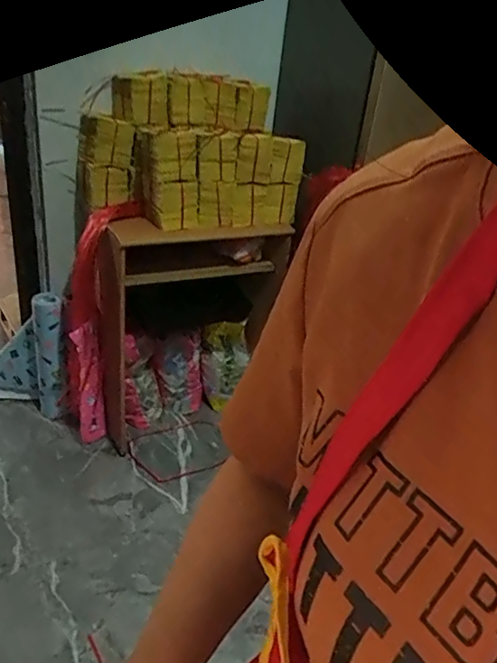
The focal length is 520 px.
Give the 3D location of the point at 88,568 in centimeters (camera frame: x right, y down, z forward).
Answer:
(-45.7, 67.6, 148.8)

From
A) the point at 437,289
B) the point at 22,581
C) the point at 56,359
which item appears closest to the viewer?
the point at 437,289

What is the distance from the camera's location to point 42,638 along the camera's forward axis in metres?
1.307

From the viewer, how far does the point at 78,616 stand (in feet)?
4.449

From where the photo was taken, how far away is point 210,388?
226.5 cm

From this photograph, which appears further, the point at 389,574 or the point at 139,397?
the point at 139,397

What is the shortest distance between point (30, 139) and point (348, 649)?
209.5cm

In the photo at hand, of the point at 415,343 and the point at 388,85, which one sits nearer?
the point at 415,343

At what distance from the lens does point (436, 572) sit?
16.0 cm

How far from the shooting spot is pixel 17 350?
2083mm

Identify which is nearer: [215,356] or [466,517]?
[466,517]

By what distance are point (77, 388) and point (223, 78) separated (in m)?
1.253

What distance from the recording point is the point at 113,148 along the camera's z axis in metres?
1.745

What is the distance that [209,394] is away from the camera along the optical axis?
2266mm

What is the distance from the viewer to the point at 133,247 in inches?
61.20

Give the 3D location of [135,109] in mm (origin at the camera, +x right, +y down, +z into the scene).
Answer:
(-371, -726, 1710)

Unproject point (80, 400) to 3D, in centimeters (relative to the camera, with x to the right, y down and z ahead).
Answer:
(-61.2, 25.2, 190.7)

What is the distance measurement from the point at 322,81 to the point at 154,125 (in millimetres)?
600

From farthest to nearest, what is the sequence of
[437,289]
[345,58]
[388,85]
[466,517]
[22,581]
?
[345,58] > [388,85] > [22,581] > [437,289] > [466,517]

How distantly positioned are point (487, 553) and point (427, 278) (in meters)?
0.098

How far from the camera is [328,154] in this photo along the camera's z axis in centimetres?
188.2

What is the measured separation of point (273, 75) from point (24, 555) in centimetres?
188.2

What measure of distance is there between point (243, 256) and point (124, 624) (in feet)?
3.847
